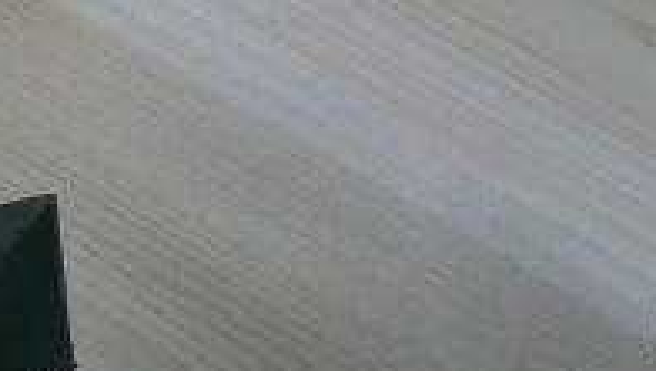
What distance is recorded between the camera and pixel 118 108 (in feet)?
0.520

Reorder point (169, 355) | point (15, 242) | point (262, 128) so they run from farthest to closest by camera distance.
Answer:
point (262, 128), point (169, 355), point (15, 242)

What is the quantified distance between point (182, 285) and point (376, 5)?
0.263 feet

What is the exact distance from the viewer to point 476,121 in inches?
6.40

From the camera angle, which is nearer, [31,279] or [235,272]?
[31,279]

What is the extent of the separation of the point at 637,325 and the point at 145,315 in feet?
0.320

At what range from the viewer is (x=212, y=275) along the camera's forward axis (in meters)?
0.145

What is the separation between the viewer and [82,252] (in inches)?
5.72

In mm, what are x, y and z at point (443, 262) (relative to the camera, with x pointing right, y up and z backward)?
(23, -16, -149)

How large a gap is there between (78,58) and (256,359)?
79 mm

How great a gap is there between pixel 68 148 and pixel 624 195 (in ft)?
0.392

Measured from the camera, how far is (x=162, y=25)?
16.7cm

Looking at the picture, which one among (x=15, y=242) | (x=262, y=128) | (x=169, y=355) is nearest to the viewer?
(x=15, y=242)

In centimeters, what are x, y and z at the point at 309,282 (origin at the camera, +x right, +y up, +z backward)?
(-0.4, -1.9, -14.6)

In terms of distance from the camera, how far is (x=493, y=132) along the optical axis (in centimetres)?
16.2

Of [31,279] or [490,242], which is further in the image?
[490,242]

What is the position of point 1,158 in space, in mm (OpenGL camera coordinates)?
(-69, 6, -152)

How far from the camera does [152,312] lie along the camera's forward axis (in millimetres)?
141

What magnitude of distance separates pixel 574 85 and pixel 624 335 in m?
0.057

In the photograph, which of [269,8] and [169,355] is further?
[269,8]

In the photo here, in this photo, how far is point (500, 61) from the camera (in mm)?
169

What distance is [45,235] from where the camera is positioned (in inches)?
3.41
